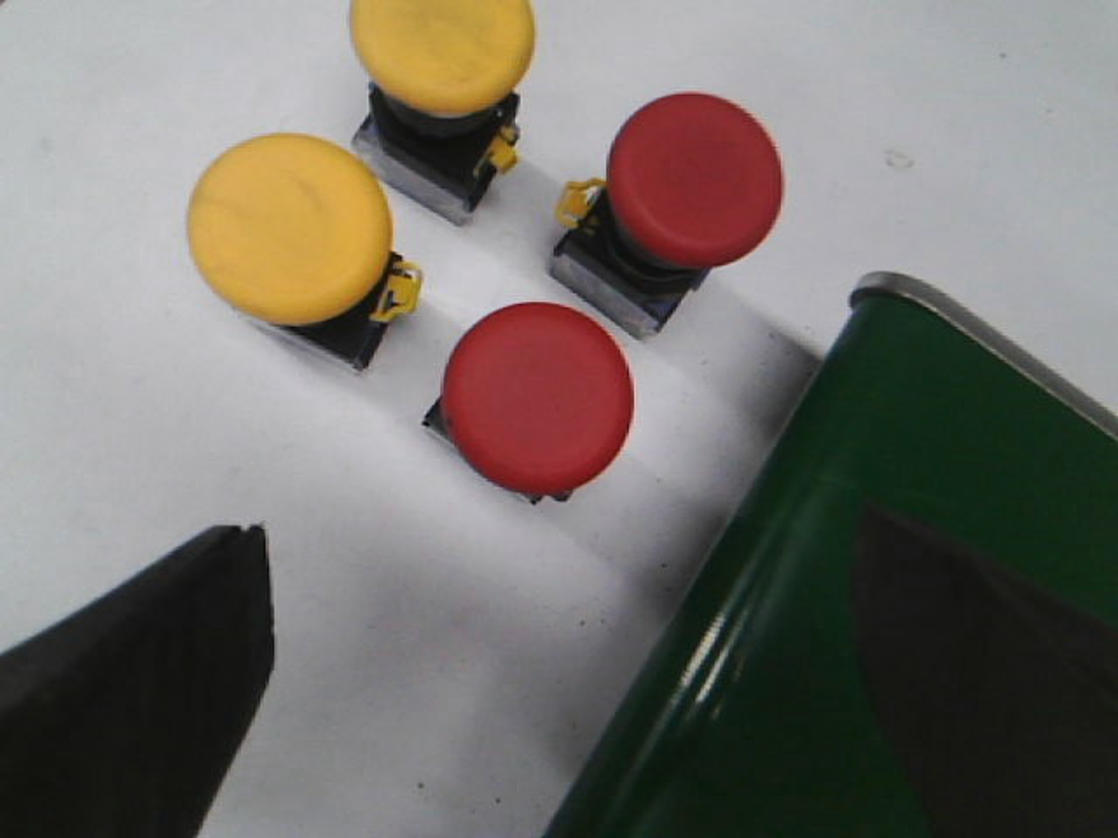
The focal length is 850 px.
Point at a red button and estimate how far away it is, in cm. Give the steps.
Pixel: (537, 384)
Edge pixels: (470, 330), (605, 465)
Size in the image = √((605 - 470)² + (465 - 330)²) = 191 px
Actual size ≈ 3.7 cm
Distance from the camera = focal length · actual size / size in the image = 850 · 3.7 / 191 = 16.5 cm
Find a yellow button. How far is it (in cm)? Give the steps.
Pixel: (289, 222)
Edge pixels: (189, 229), (392, 229)
Size in the image = 392 - 189 = 203 px
Actual size ≈ 3.7 cm
Distance from the camera = focal length · actual size / size in the image = 850 · 3.7 / 203 = 15.5 cm
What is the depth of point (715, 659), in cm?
17.1
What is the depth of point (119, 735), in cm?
7.1
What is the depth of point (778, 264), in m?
0.260
